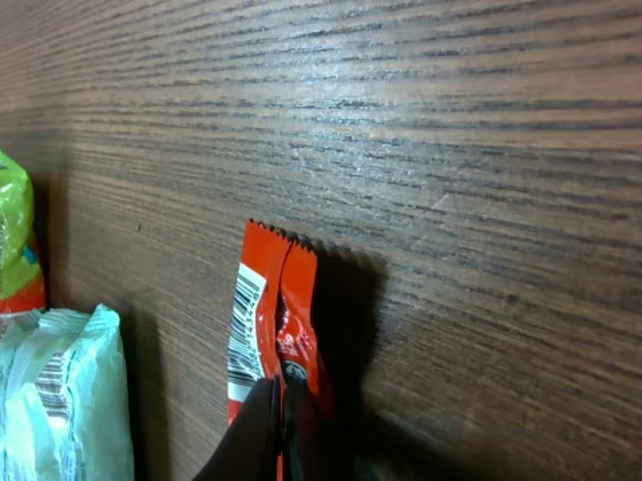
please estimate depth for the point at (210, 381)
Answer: 0.117 m.
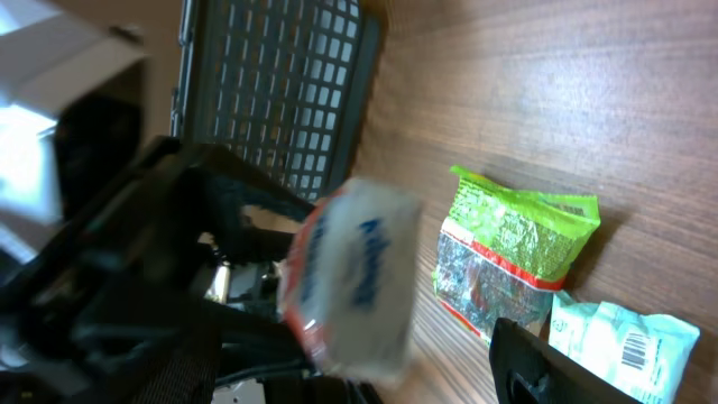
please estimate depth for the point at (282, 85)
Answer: 0.526 m.
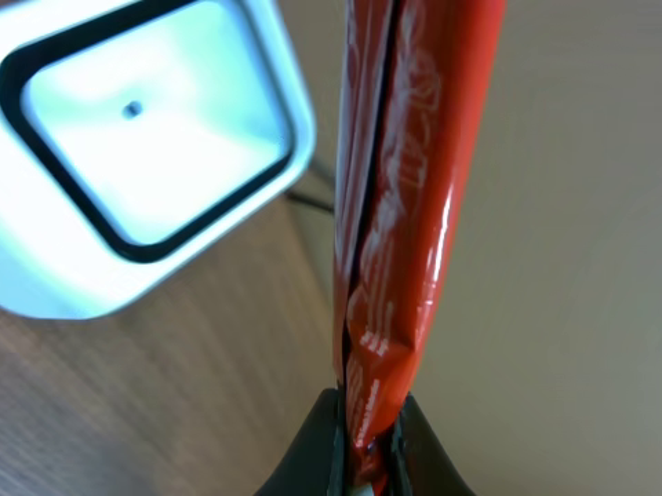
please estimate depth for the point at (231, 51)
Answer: 0.154 m.
